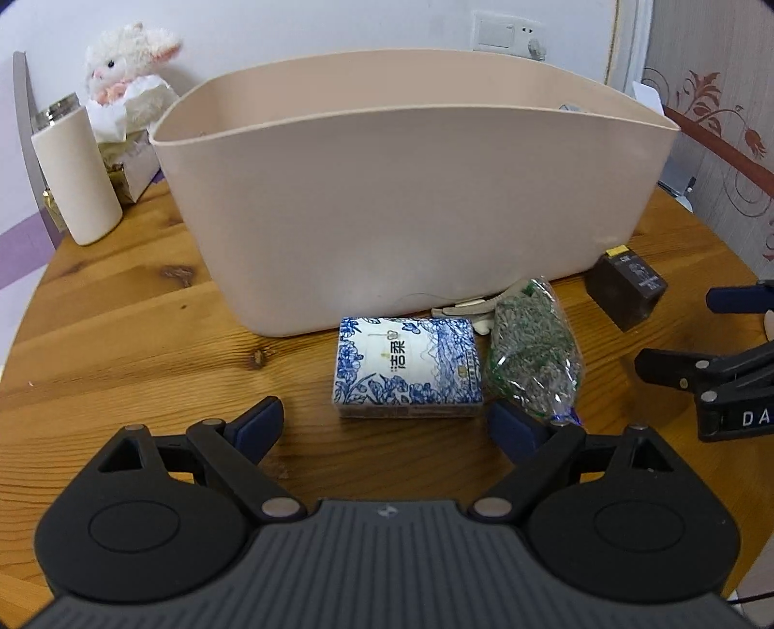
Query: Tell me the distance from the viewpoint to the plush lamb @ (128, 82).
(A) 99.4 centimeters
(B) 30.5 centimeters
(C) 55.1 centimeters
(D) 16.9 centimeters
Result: (B)
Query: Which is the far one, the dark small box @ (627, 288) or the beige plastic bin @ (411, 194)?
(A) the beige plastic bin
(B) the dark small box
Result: (B)
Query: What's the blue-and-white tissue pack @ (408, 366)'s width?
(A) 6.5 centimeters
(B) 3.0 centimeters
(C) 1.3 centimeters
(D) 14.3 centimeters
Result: (A)
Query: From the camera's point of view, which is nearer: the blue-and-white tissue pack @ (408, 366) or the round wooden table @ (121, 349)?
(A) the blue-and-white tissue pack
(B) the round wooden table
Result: (A)
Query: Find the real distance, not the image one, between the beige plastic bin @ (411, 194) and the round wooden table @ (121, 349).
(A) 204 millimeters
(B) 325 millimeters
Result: (A)
